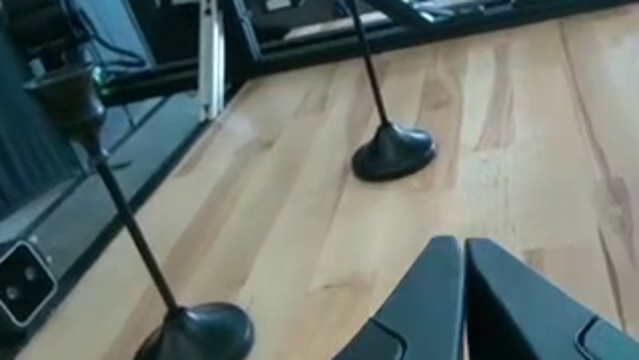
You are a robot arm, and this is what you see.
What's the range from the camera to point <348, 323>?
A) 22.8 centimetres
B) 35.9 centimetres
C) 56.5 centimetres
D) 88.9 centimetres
B) 35.9 centimetres
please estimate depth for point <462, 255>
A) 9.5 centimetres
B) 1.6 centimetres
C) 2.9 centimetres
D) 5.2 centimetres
A) 9.5 centimetres
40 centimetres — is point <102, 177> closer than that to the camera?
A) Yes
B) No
A) Yes
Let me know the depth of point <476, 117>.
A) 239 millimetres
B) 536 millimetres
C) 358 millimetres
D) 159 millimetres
B) 536 millimetres
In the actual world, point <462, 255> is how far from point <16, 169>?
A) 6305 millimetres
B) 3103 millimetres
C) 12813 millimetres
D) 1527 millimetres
B) 3103 millimetres
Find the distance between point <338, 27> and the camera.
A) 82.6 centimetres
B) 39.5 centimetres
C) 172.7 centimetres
A) 82.6 centimetres
